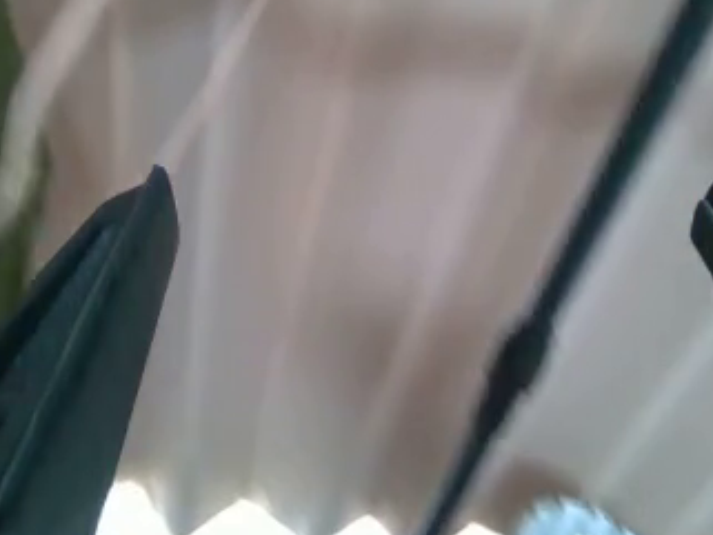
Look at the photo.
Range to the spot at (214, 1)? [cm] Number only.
54.2
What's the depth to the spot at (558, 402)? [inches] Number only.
37.1
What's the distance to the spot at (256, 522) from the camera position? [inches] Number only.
42.8
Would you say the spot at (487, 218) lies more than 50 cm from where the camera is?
Yes.
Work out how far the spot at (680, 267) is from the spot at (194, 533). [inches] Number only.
29.9
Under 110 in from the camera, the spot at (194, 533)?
Yes.
